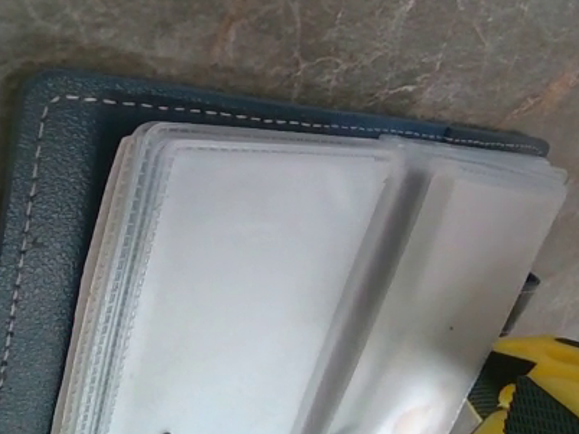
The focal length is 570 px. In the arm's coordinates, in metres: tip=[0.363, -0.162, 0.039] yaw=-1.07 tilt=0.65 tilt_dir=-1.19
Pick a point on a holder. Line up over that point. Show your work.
Holder: pixel (43, 279)
Going straight down, the gripper lands at: (187, 347)
Offset right in the image ≈ -0.021 m
Offset up in the image ≈ 0.020 m
Image right, in the arm's axes = (cos(yaw), sin(yaw)) = (cos(-1.07), sin(-1.07)) = (0.480, -0.877)
Image up, in the arm's axes = (-sin(yaw), cos(yaw)) = (0.877, 0.480)
Move = offset right × image right + offset up × image up = -0.021 × (0.480, -0.877) + 0.020 × (0.877, 0.480) = (0.007, 0.028) m
Target = tip + move = (0.363, -0.162) + (0.007, 0.028) = (0.370, -0.134) m
Length of the move = √(0.007² + 0.028²) = 0.029 m
Lined up before moving (within 0.02 m)? 0.029 ≥ 0.02, so no
